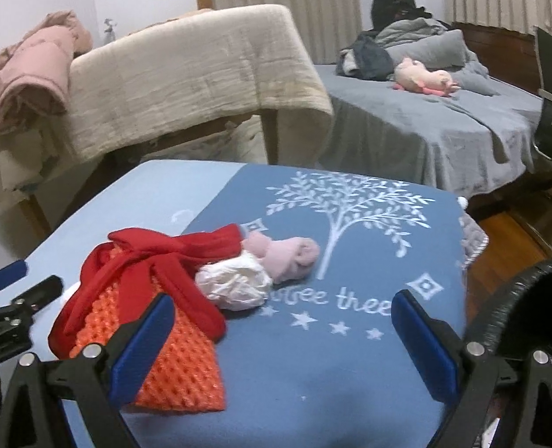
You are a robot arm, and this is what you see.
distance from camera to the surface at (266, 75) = 57.3 centimeters
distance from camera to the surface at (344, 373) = 16.3 centimeters
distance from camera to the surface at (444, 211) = 28.1 centimeters
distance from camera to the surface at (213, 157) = 168.9 centimeters
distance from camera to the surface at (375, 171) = 92.3 centimeters
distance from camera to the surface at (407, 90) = 98.8 centimeters
